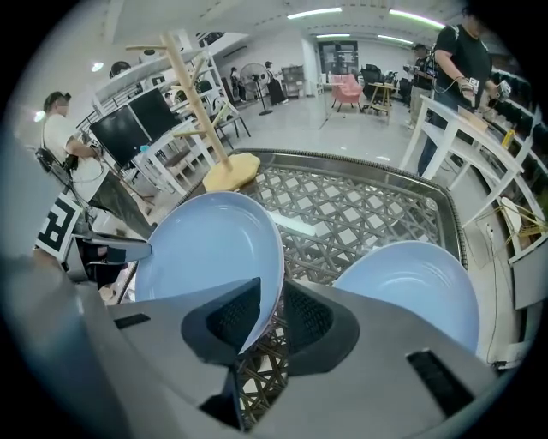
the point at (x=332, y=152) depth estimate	139 centimetres
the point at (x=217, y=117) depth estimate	23 centimetres
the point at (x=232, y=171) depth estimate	31 centimetres
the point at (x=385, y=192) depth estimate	20 centimetres
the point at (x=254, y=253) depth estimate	15 centimetres
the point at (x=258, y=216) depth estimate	16 centimetres
